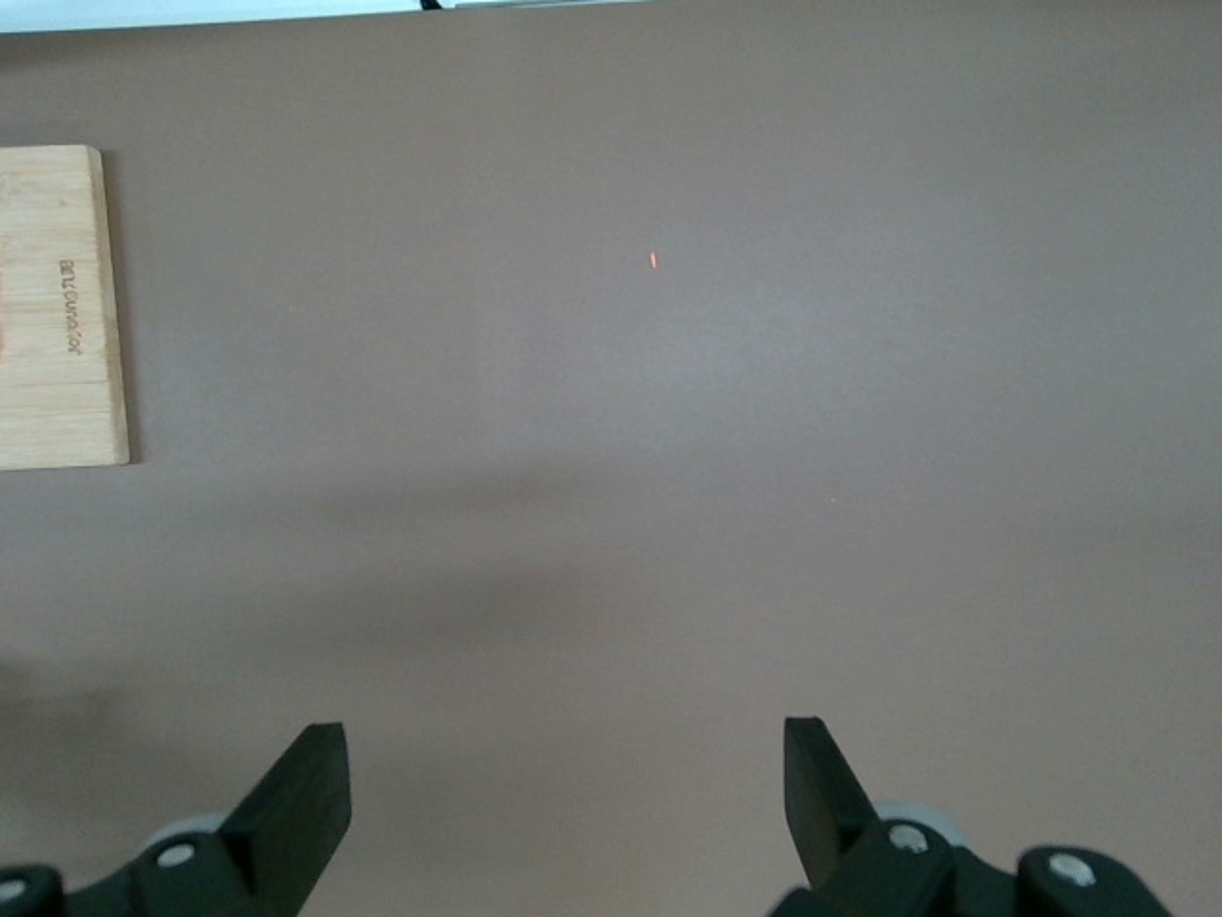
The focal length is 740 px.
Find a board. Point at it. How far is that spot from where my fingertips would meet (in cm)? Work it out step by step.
Where the fingertips would meet: pixel (567, 730), depth ≈ 16.4 cm
Board: pixel (62, 373), depth ≈ 55.4 cm
Forward = object depth - fingertip depth = 55.4 - 16.4 = 39.0 cm
Right of the fingertips ≈ -40.8 cm
Down from the fingertips ≈ -12.6 cm
Straight-line distance = sqrt(forward^2 + right^2 + down^2) = sqrt(39.0^2 + (-40.8)^2 + (-12.6)^2) = 57.8 cm
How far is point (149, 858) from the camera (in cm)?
10.1
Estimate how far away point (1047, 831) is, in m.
0.594
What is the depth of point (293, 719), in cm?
58.7
